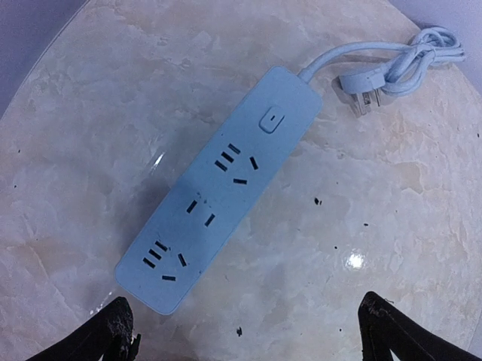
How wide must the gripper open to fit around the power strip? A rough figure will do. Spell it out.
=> Four centimetres
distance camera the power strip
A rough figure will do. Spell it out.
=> Fifteen centimetres
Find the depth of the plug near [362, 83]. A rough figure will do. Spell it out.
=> Eighteen centimetres
